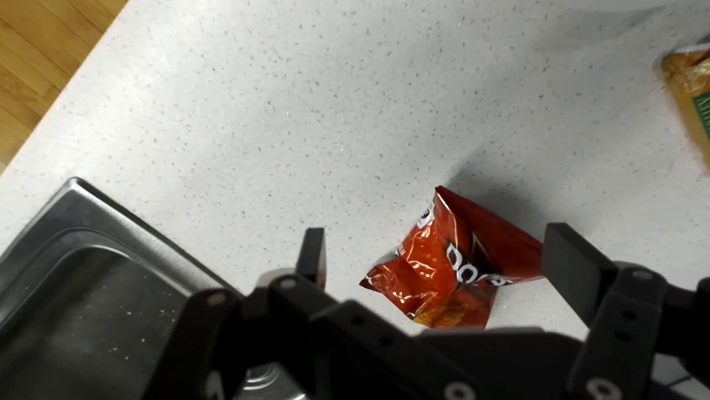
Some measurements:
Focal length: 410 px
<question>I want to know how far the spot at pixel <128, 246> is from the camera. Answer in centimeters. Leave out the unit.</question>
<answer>36.7</answer>
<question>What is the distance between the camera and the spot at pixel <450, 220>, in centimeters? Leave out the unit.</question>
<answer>30.3</answer>
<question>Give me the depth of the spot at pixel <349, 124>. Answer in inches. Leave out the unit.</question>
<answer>12.5</answer>
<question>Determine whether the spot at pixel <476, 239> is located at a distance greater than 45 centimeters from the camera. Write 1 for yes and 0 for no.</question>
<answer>0</answer>
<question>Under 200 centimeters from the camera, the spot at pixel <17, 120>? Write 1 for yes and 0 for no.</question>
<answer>1</answer>
